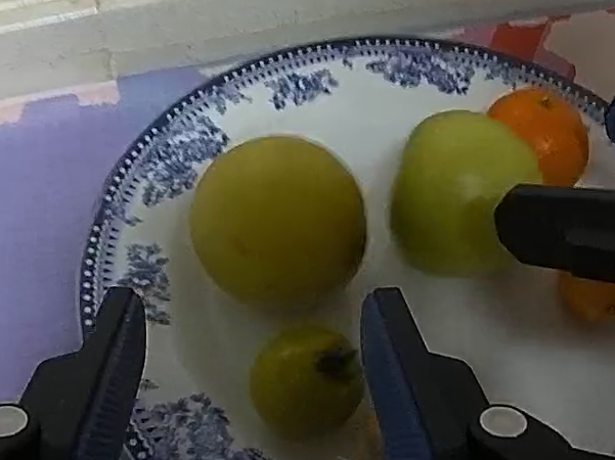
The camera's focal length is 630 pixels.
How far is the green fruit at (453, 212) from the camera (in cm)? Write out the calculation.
Actual size ~ 4.8 cm
Endpoints: (431, 272), (490, 117)
Apparent size = sqrt((490 - 431)**2 + (272 - 117)**2) = 166 px
Distance = focal length * actual size / apparent size = 630 * 4.8 / 166 = 18.2 cm
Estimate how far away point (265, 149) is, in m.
0.170
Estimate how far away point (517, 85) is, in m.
0.245
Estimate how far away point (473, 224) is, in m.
0.164
